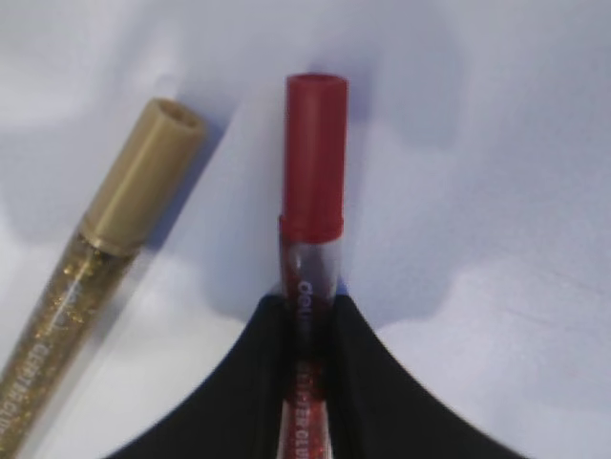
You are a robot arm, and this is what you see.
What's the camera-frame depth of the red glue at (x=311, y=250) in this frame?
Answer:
9.7 cm from the camera.
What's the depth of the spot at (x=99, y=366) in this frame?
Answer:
12.7 cm from the camera.
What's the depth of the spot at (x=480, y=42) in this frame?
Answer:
9.2 cm from the camera.
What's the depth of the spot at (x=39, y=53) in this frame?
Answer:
9.5 cm from the camera.
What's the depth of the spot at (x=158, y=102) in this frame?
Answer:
9.0 cm from the camera.
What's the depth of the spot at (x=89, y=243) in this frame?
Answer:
9.8 cm from the camera.
